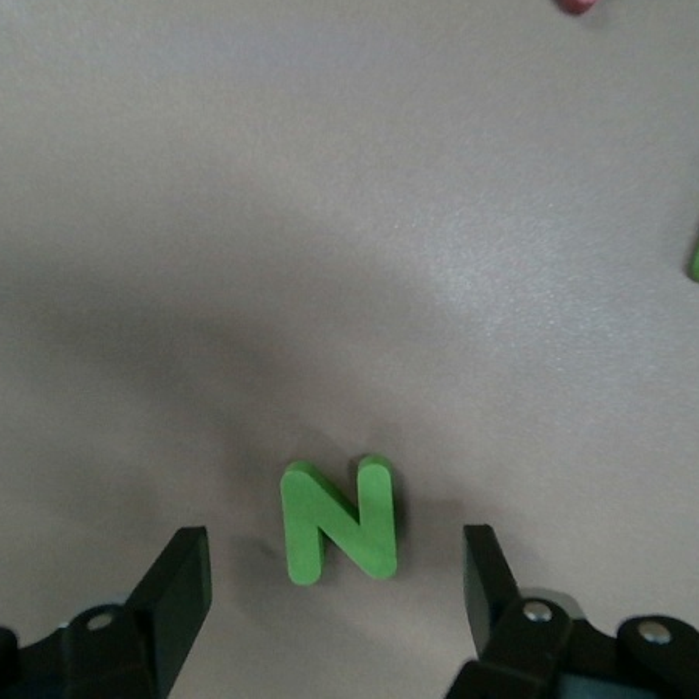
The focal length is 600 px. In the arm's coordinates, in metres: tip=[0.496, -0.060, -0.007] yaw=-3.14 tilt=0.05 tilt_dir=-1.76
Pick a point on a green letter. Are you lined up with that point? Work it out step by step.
Green letter: at (315, 506)
Going straight down, the gripper lands at: (335, 547)
Error right in the picture ≈ -0.005 m
Error up in the picture ≈ 0.015 m
Picture right, in the arm's axes = (cos(yaw), sin(yaw)) = (cos(-3.14), sin(-3.14)) = (-1.000, -0.002)
Picture up, in the arm's axes = (-sin(yaw), cos(yaw)) = (0.002, -1.000)
Move = error right · picture right + error up · picture up = -0.005 · (-1.000, -0.002) + 0.015 · (0.002, -1.000) = (0.005, -0.015) m
Target = tip + move = (0.496, -0.060) + (0.005, -0.015) = (0.501, -0.075) m
Distance to move = √(0.005² + (-0.015)²) = 0.016 m
Lined up (within 0.02 m)? 0.016 < 0.02, so yes
